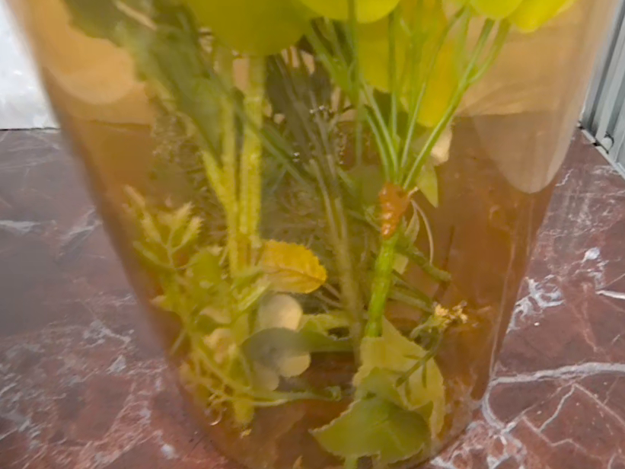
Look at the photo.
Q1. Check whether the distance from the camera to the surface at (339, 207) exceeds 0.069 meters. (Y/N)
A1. Y

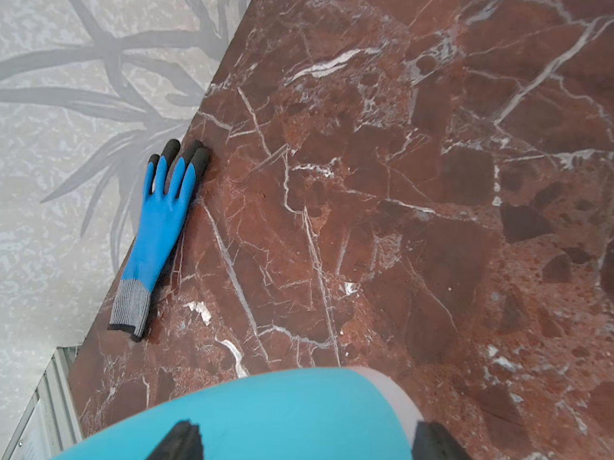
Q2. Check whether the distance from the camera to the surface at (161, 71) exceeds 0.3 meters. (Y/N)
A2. Y

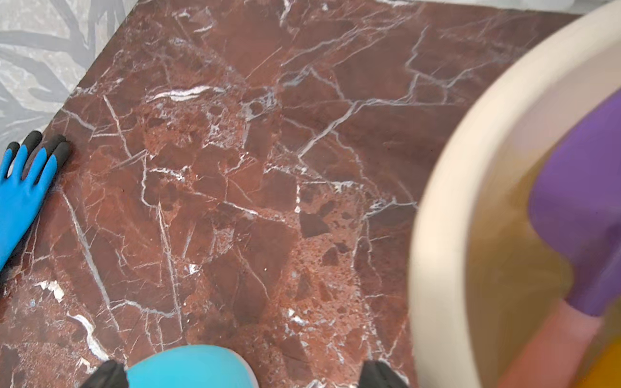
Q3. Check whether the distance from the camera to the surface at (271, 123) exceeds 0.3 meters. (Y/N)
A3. Y

